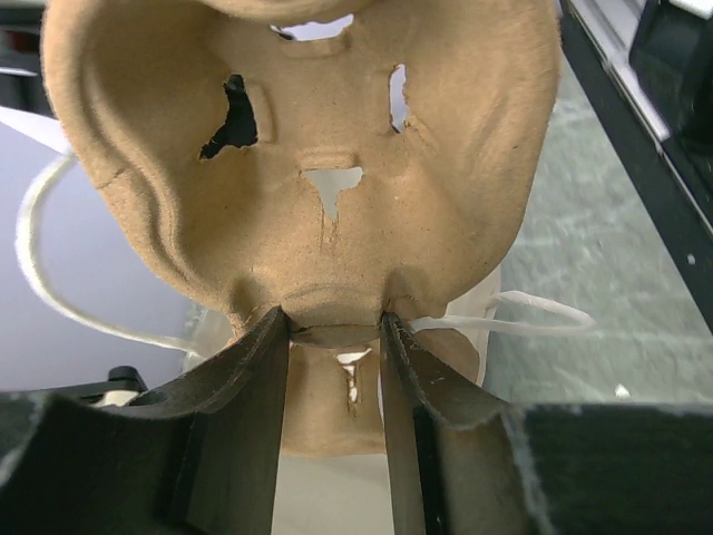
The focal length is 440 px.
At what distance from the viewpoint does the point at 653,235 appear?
378 millimetres

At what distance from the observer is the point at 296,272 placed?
136 millimetres

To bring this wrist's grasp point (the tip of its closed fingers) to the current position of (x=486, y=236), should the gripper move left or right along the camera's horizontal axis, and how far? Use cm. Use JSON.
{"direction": "right", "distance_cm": 4.2}

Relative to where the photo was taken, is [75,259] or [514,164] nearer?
[514,164]

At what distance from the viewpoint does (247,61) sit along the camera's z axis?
0.114 meters

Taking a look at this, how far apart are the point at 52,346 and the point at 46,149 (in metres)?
0.308

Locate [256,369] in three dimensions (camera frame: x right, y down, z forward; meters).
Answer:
(-0.021, 0.022, 0.095)

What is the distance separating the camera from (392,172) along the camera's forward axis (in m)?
0.132

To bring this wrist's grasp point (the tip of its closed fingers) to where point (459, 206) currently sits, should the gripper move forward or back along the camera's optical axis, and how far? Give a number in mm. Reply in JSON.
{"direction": "back", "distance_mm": 32}

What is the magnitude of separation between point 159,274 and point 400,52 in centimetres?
8.7

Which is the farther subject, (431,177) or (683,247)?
(683,247)

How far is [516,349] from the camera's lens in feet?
1.359

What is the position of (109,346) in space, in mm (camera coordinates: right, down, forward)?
(-378, 117, 667)

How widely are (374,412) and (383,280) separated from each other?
0.061 meters

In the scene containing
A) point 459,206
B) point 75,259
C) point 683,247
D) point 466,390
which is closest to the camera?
point 466,390

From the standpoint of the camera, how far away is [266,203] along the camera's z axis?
13.8 cm

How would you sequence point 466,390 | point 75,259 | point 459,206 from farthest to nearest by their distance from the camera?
point 75,259, point 459,206, point 466,390

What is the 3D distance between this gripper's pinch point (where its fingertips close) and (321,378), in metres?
0.029

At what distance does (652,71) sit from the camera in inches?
12.31

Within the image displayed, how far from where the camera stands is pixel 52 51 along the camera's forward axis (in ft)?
0.267

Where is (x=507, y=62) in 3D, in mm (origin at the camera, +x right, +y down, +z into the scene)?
(31, -42, 87)

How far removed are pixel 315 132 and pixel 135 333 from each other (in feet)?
2.176

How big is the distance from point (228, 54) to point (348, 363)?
0.364 feet

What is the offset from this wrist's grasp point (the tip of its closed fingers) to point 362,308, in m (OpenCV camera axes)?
(0.008, -0.006, -0.013)

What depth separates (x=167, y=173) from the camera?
10.6 cm

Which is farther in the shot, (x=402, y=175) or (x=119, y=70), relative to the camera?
(x=402, y=175)
